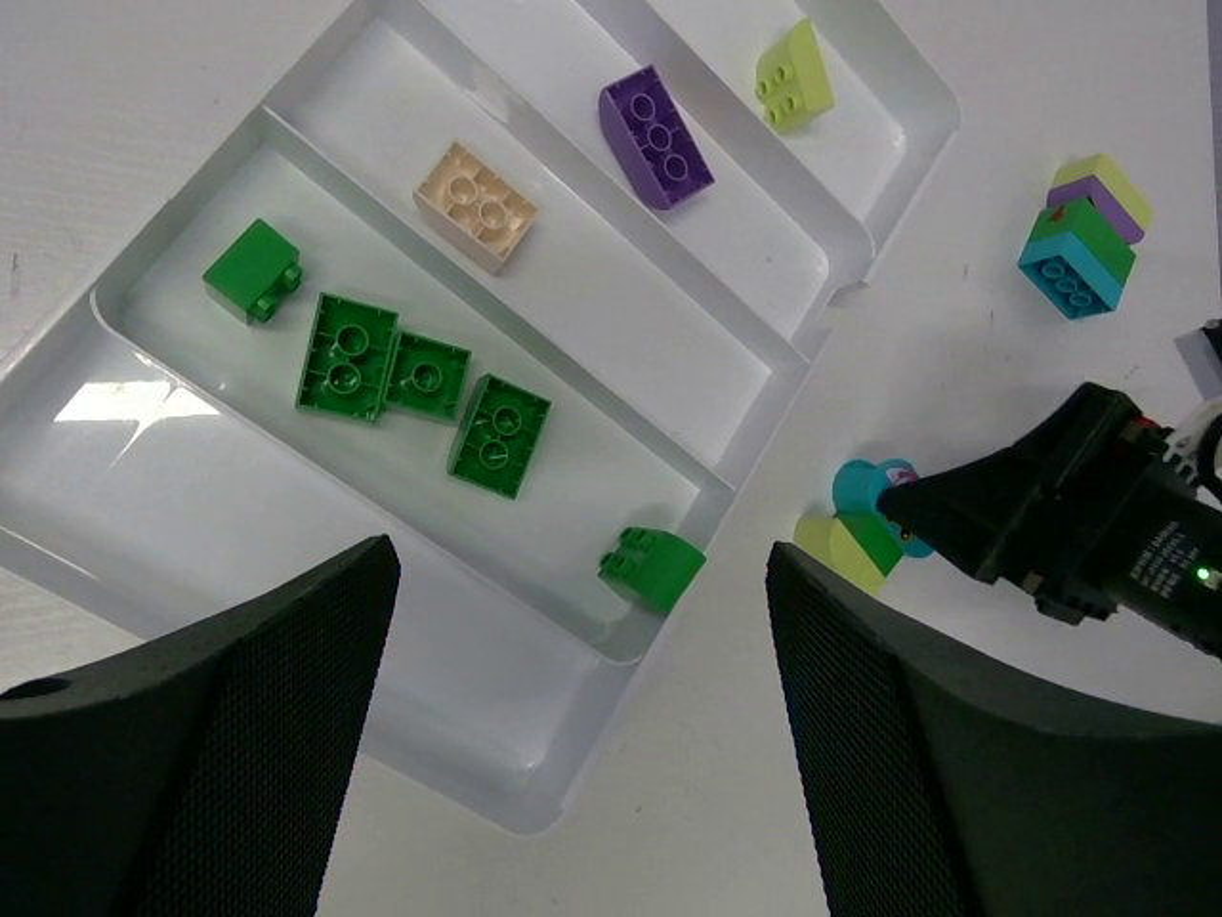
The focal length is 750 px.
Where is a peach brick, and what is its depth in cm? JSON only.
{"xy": [478, 203], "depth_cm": 33.0}
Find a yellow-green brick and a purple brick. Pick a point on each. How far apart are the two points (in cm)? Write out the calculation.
Yellow-green brick: at (791, 73), depth ≈ 39.1 cm
Purple brick: at (653, 136), depth ≈ 37.1 cm
Difference in the image plane ≈ 8.5 cm
Depth difference = 39.1 − 37.1 = 2.0 cm
Total distance = √(difference in the image plane² + depth difference²) = √(8.5² + 2.0²) = 8.7 cm
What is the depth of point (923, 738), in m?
0.079
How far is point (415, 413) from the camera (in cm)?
33.5
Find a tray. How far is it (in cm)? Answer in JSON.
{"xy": [478, 805], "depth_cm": 31.6}
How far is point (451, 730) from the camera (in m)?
0.342
